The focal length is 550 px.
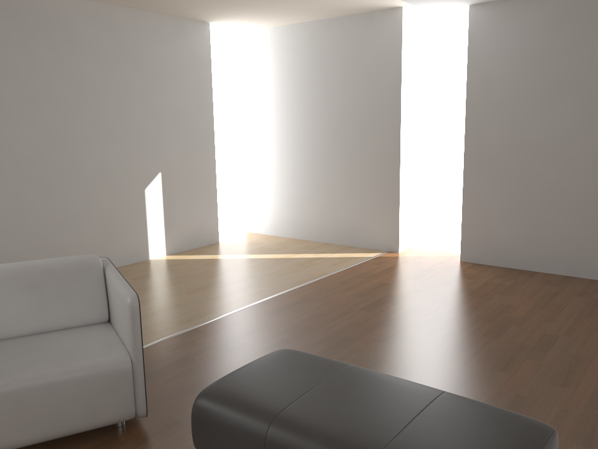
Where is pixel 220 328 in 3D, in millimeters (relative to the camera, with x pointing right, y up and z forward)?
(-555, -738, 3908)

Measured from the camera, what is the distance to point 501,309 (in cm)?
421

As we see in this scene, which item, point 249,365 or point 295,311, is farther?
point 295,311

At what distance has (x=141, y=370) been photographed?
2552mm

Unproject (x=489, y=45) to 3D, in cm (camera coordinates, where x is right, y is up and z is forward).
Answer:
(179, 169, 521)

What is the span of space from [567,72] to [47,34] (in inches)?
181

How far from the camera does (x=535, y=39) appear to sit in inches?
195

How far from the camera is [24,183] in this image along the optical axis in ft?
15.9

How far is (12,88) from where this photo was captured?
15.5 feet

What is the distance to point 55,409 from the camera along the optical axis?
94.3 inches

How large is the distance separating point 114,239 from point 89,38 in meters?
1.96

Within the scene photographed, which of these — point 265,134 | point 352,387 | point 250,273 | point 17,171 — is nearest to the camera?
point 352,387

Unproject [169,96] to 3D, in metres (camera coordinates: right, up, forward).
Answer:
(-1.41, 1.40, 6.03)

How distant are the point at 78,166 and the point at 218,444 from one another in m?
3.82

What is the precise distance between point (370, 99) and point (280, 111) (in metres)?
1.28

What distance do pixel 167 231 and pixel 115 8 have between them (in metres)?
2.34

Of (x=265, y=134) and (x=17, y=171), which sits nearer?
(x=17, y=171)

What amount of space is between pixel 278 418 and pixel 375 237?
4371mm

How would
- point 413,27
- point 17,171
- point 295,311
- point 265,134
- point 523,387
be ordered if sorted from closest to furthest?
point 523,387 < point 295,311 < point 17,171 < point 413,27 < point 265,134

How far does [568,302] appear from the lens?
14.3 ft

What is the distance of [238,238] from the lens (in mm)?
7073

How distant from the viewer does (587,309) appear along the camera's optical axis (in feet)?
13.7

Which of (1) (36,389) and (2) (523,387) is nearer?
(1) (36,389)
